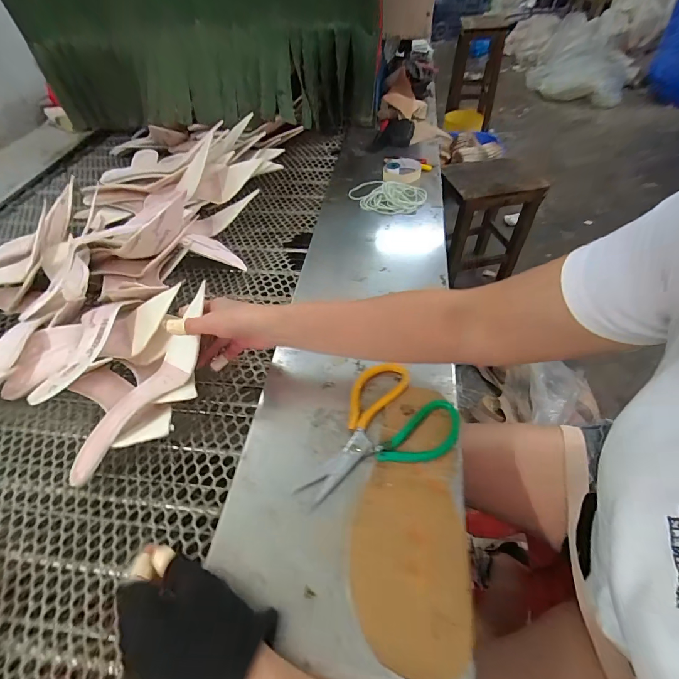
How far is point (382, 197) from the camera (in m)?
0.710
